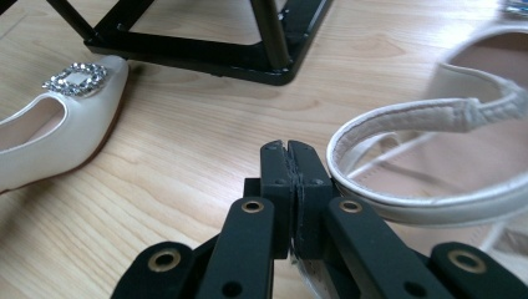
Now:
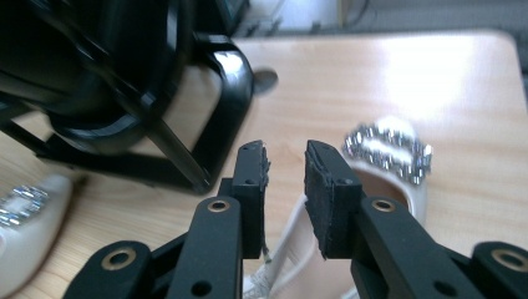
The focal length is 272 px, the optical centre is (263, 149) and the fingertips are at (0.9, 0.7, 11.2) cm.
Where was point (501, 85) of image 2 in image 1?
out of view
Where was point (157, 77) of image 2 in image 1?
out of view
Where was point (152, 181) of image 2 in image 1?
[219, 69]
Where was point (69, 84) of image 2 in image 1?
out of view
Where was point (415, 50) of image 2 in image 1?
out of view
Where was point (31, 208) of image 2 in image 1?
[91, 81]
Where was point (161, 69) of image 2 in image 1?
out of view
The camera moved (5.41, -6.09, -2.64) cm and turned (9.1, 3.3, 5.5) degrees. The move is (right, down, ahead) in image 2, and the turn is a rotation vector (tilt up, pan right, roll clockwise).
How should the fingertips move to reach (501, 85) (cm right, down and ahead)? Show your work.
In image 1: out of view, so can't triangulate
Estimated depth ≈ 23.7 cm
Right of the camera ≈ 21.0 cm
Down from the camera ≈ -5.6 cm
From the fingertips = (right, down, depth) - fingertips = (21.0, -5.6, 23.7) - (0.9, 0.7, 11.2) = (20.1, -6.3, 12.5) cm
Is that point where the fingertips would close? no
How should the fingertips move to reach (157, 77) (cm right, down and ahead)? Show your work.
In image 1: out of view, so can't triangulate
Estimated depth ≈ 17.4 cm
Right of the camera = (x - centre x) × depth / focal length = (157 - 263) × 17.4 / 272 = -6.8 cm
Down from the camera = (y - centre y) × depth / focal length = (77 - 149) × 17.4 / 272 = -4.6 cm
From the fingertips = (right, down, depth) - fingertips = (-6.8, -4.6, 17.4) - (0.9, 0.7, 11.2) = (-7.7, -5.3, 6.2) cm
Is that point where the fingertips would close? no
